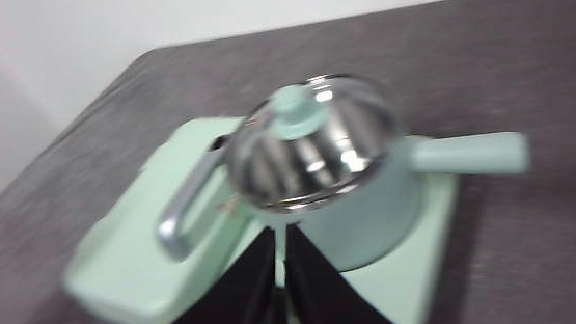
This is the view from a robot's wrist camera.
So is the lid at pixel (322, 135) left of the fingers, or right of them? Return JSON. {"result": "right"}
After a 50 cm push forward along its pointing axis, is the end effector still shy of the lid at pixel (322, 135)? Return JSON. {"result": false}
